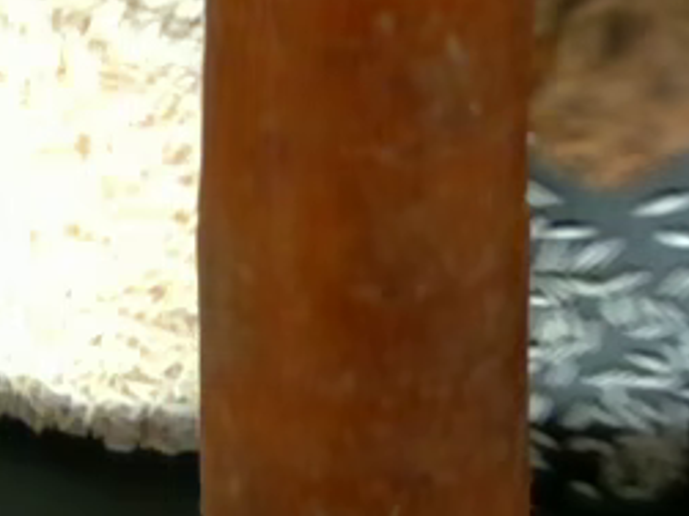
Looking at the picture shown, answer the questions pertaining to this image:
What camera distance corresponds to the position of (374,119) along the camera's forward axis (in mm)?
66

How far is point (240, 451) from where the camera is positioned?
72 millimetres

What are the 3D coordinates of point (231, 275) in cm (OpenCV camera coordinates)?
(-0.9, 0.1, 7.1)

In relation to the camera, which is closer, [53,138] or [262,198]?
[262,198]

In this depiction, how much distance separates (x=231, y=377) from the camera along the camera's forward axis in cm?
7.2

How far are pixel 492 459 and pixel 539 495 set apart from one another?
0.343 ft

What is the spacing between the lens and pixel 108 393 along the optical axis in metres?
0.17

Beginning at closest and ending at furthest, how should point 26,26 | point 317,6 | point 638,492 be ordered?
point 317,6 → point 26,26 → point 638,492

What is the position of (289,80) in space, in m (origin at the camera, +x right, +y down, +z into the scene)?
(-0.004, -0.013, 0.067)

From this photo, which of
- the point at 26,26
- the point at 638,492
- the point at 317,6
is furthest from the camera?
the point at 638,492

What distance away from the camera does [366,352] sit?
0.07 metres

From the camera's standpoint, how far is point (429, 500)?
0.226ft

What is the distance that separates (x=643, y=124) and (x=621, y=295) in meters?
0.04

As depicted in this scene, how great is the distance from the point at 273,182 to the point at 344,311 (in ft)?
0.04

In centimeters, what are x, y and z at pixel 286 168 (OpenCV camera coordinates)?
(-0.4, -0.7, 6.7)

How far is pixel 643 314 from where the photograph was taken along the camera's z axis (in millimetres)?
144

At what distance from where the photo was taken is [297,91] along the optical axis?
2.61 inches

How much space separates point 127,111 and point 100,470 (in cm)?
7.4

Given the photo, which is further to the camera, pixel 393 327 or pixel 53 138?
pixel 53 138

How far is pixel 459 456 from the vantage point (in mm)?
69

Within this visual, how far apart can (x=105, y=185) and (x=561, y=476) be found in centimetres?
9.7

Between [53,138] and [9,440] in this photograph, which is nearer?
[53,138]

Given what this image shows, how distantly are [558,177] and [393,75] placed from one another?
7.6 cm
